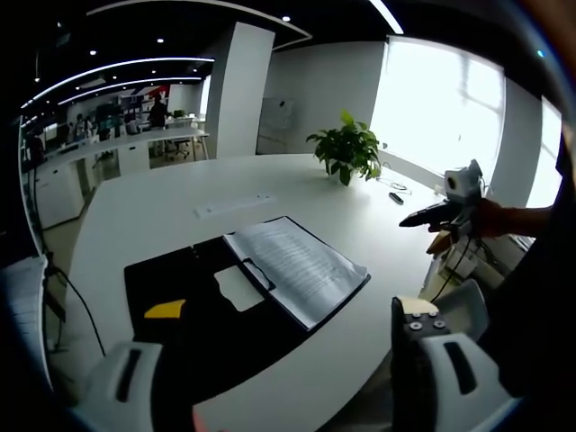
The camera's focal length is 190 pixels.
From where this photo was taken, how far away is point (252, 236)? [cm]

46.2 cm.

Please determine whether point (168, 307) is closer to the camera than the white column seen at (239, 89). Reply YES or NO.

YES.

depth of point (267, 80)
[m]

3.157 m.

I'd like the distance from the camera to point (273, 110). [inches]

123.2 in.

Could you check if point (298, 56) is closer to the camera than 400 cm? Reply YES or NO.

YES.

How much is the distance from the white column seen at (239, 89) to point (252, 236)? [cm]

273.5 cm.

